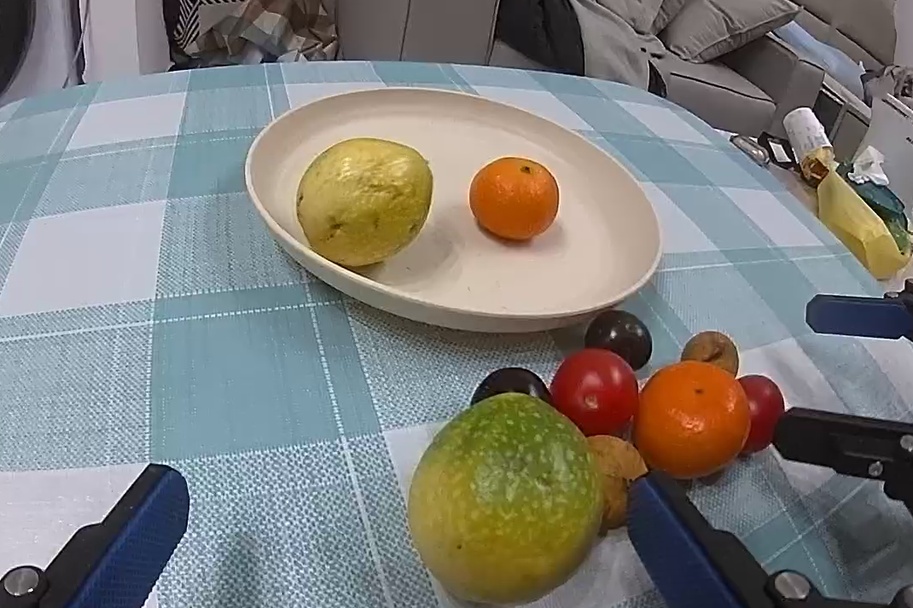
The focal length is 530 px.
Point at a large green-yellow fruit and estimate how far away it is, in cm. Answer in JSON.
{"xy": [507, 482], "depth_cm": 10.4}
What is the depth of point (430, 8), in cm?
81.3
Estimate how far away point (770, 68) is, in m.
1.147
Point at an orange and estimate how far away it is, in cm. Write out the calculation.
Pixel: (512, 197)
Endpoints: (469, 198), (558, 198)
Size in pixels = 558 - 469 = 89 px
Actual size ~ 4.0 cm
Depth = focal length * actual size / size in pixels = 530 * 4.0 / 89 = 23.8 cm
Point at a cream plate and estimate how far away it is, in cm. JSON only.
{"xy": [460, 278], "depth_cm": 21.5}
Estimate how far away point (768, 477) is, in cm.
16.4
